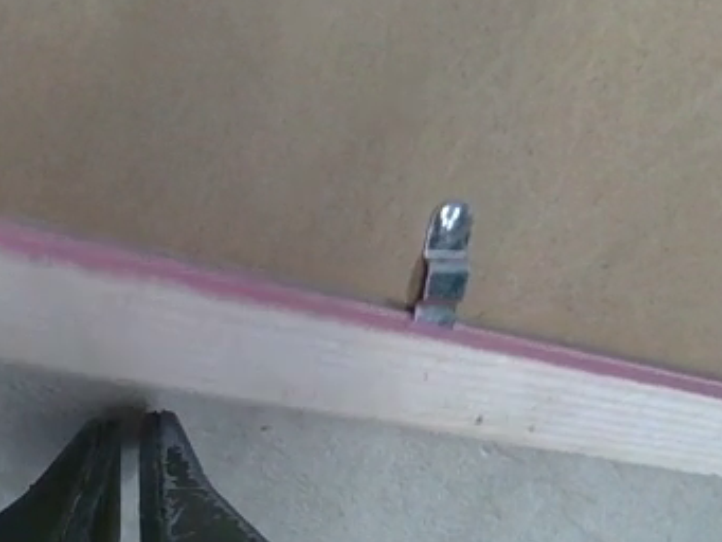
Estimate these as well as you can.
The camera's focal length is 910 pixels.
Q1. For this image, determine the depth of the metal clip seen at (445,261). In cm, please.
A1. approx. 15.7 cm

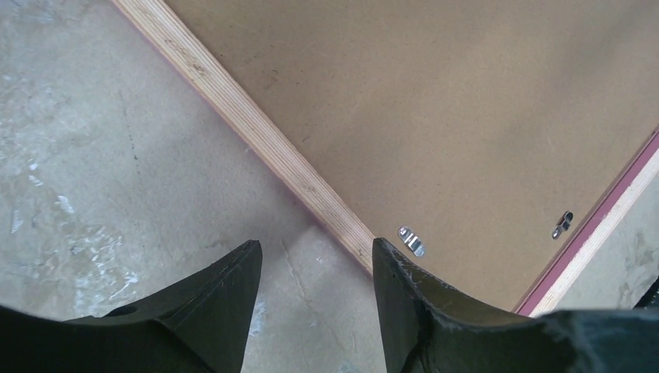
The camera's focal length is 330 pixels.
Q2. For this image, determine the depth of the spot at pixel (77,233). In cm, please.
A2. approx. 14.6 cm

